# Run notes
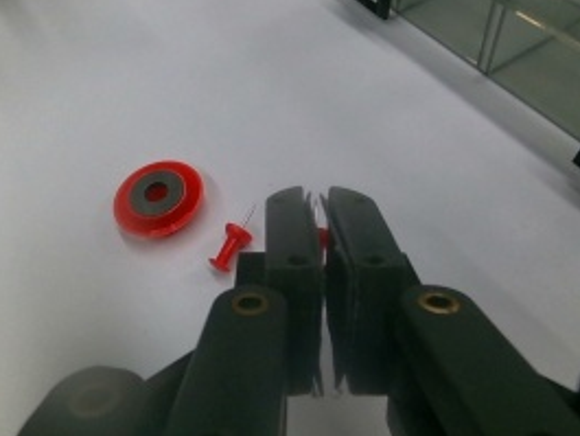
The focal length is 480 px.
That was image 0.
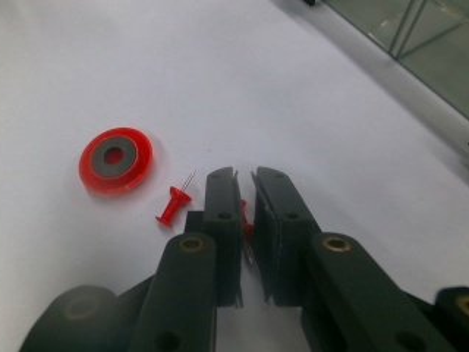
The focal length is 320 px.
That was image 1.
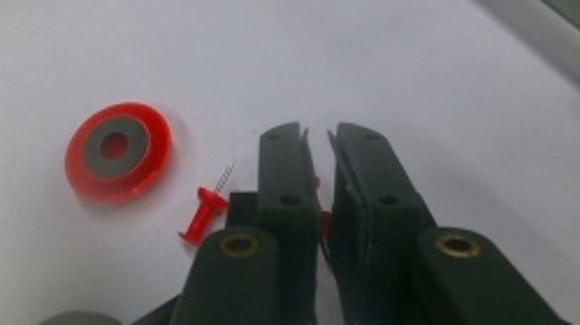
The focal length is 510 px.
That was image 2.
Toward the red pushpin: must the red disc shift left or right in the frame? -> right
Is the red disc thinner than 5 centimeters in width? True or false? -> true
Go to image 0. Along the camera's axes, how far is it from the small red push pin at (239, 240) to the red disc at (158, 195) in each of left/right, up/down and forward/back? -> 2.7 centimeters to the left, 1.3 centimeters up, 1.2 centimeters forward
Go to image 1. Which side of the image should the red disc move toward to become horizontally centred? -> right
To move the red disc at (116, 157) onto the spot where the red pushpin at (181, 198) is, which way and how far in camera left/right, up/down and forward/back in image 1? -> 2.6 centimeters to the right, 1.5 centimeters down, 0.9 centimeters back
